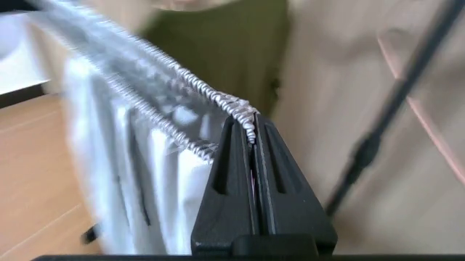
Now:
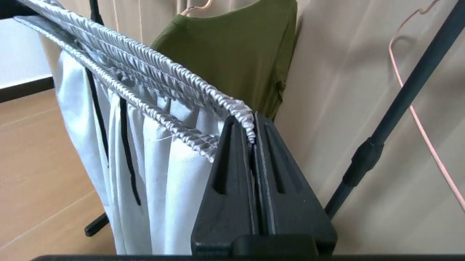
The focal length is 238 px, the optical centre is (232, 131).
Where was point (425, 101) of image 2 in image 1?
[424, 92]
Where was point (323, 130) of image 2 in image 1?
[321, 126]
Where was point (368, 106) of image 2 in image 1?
[365, 100]
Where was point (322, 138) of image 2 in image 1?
[320, 135]
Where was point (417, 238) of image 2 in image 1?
[420, 233]
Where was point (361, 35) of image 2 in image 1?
[355, 27]
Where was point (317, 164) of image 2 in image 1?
[315, 161]
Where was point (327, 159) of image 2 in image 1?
[325, 156]
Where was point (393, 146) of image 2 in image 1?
[392, 140]
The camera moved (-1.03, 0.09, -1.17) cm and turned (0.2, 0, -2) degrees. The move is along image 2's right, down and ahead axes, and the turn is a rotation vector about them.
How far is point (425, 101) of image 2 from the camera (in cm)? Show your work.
In image 1: (424, 92)
Lens distortion: small
Without the rotation = (424, 92) rotated by (-0.2, 0, 2) degrees = (425, 100)
Parallax in y = 100 - 101 = -1 px, too small to triangulate
Depth ≈ 46.5 cm
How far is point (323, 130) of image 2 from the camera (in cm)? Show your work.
In image 1: (321, 126)
Lens distortion: small
Without the rotation = (321, 126) rotated by (-0.2, 0, 2) degrees = (321, 130)
Parallax in x = 321 - 323 = -2 px, too small to triangulate
Depth ≈ 60.5 cm
